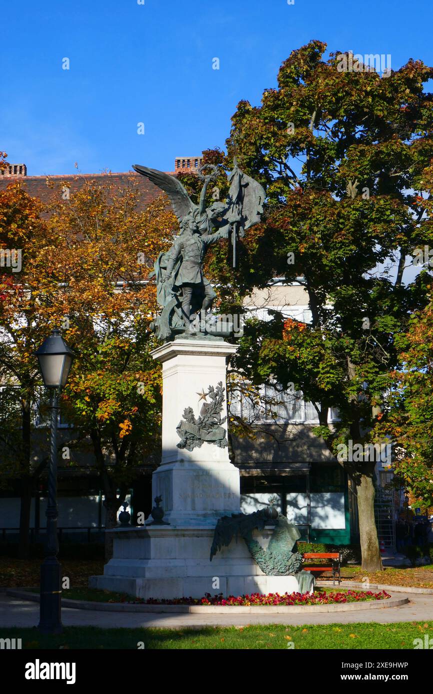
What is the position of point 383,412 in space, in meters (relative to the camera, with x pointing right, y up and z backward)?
(5.10, -2.00, -25.94)

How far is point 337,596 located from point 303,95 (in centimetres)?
1648

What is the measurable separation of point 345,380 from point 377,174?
692cm

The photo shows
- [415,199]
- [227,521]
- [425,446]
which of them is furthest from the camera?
[415,199]

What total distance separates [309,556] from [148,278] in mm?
13233

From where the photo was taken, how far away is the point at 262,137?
27.0m

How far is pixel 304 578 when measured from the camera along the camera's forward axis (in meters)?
15.8

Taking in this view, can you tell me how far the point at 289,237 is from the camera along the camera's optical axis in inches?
1006

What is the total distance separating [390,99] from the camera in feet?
87.9

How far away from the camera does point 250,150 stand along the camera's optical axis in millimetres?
27031

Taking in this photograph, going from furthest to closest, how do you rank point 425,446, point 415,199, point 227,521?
point 415,199 > point 425,446 > point 227,521

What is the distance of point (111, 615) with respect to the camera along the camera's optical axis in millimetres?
13617

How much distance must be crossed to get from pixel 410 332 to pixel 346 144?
25.7 feet

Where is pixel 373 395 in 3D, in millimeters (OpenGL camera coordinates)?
(4750, -1477, -25797)

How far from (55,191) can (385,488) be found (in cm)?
2207

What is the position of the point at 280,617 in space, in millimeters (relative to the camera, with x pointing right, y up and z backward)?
(999, -4250, -13336)

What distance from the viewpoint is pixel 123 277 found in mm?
29359

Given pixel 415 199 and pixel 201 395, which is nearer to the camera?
pixel 201 395

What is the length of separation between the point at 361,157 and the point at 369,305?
4.62 metres

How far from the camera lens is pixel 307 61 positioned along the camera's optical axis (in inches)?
1089

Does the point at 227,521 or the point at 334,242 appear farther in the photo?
the point at 334,242

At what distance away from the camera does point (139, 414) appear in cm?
2684

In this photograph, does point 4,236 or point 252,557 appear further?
point 4,236
